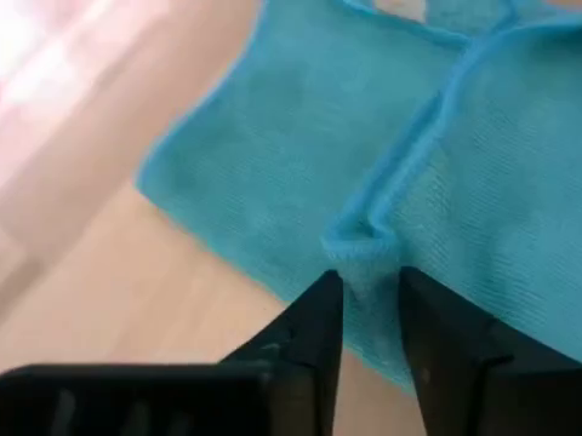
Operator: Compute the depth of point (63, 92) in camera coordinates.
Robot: 7.5 inches
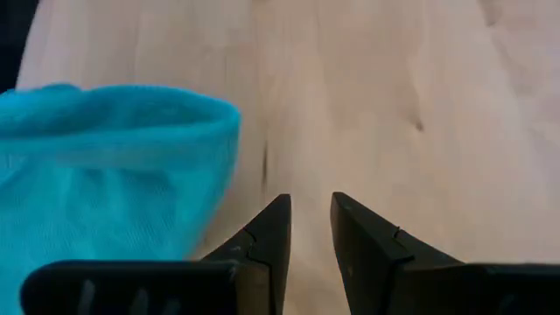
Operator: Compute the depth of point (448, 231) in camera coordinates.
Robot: 5.3 inches
